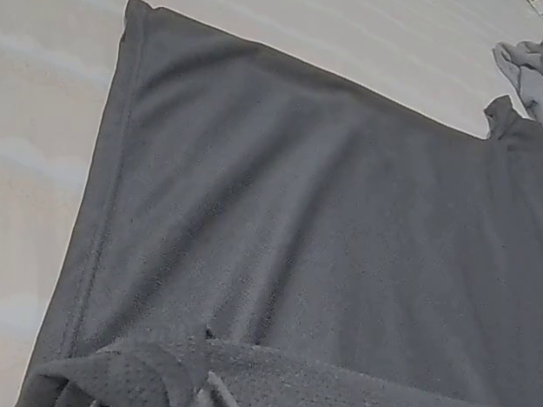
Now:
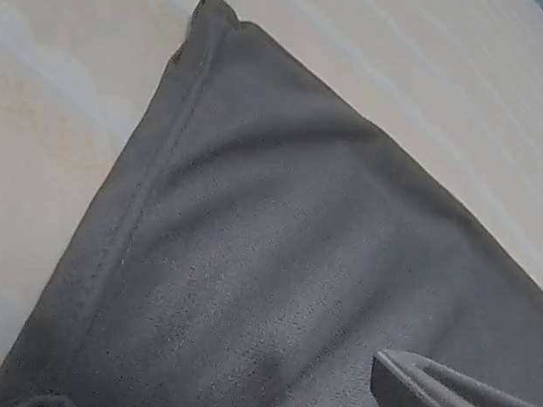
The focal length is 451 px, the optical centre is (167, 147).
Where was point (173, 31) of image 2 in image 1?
[116, 25]
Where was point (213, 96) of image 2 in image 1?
[150, 51]
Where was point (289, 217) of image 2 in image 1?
[214, 101]
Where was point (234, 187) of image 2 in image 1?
[176, 92]
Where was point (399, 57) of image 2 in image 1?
[275, 2]
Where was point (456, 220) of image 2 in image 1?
[342, 87]
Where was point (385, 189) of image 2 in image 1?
[277, 77]
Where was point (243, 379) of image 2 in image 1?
[213, 180]
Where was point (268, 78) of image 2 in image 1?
[180, 34]
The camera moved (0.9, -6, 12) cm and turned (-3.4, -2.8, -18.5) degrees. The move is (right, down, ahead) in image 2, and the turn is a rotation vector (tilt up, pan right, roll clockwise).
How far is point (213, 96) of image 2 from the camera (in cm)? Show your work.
Same point in image 1: (150, 51)
Lens distortion: small
Without the rotation = (150, 51) rotated by (3.4, 2.8, 18.5) degrees = (208, 26)
Disparity in y = 26 − 96 = -70 px
Pixels from centre = 26 − 147 = -121 px
Depth = (focal length × move down − pixels from centre × move ahead) ÷ disparity = (451 × (-6) − (-121) × 12) ÷ (-70) = (-2706 − (-1452)) ÷ (-70) = -1254 ÷ (-70) = 17.9 cm
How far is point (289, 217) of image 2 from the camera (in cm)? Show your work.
Same point in image 1: (214, 101)
Lens distortion: small
Without the rotation = (214, 101) rotated by (3.4, 2.8, 18.5) degrees = (253, 95)
Disparity in y = 95 − 217 = -122 px
Pixels from centre = 95 − 147 = -52 px
Depth = (focal length × move down − pixels from centre × move ahead) ÷ disparity = (451 × (-6) − (-52) × 12) ÷ (-122) = (-2706 − (-624)) ÷ (-122) = -2082 ÷ (-122) = 17.1 cm
